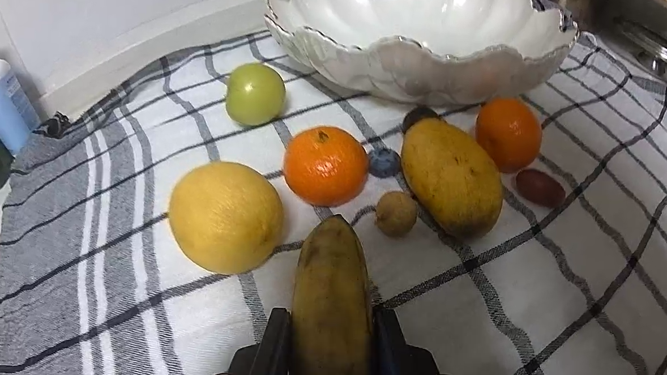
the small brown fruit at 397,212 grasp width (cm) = 2.2
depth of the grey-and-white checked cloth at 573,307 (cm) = 14.6
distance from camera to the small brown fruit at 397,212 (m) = 0.176
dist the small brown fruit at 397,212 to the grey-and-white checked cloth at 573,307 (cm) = 10.8
